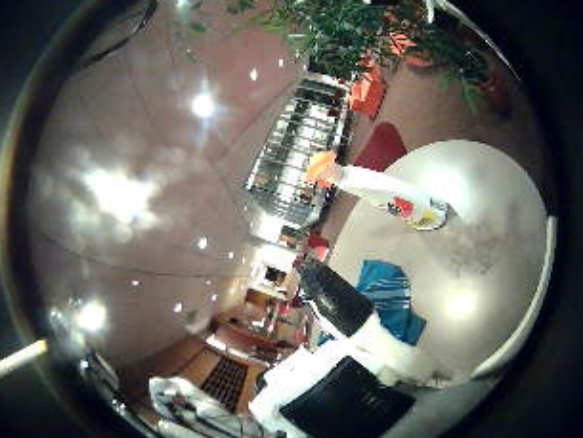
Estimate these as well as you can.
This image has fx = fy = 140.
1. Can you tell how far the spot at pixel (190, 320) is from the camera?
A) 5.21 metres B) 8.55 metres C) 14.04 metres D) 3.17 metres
D
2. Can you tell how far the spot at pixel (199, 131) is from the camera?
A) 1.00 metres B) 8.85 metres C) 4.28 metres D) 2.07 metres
D
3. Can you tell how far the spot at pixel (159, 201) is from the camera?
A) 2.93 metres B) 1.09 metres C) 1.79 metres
C
